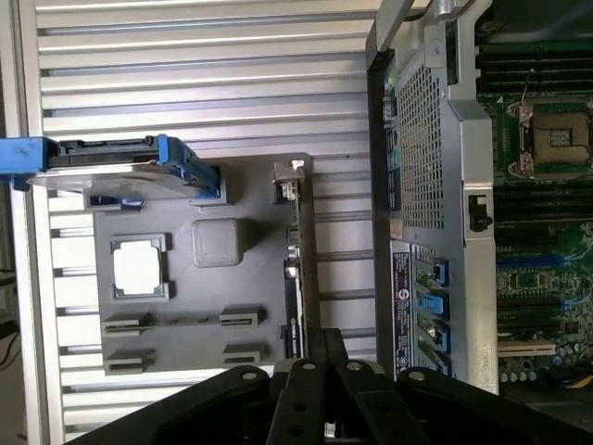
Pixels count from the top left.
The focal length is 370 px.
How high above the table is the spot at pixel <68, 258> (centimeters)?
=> Its height is 0.0 cm.
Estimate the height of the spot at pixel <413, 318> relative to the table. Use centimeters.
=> It's 1.9 cm up.
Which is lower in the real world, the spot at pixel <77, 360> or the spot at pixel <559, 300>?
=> It's the spot at pixel <77, 360>.
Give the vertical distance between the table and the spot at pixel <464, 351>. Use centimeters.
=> It's 16.7 cm up.
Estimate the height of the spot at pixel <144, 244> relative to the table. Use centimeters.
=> Its height is 2.1 cm.
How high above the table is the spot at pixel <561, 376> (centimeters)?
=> Its height is 3.6 cm.
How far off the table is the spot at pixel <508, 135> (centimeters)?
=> It's 2.1 cm up.
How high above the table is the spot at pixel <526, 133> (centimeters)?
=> It's 2.1 cm up.
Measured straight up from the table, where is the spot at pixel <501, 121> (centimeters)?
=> Its height is 2.0 cm.
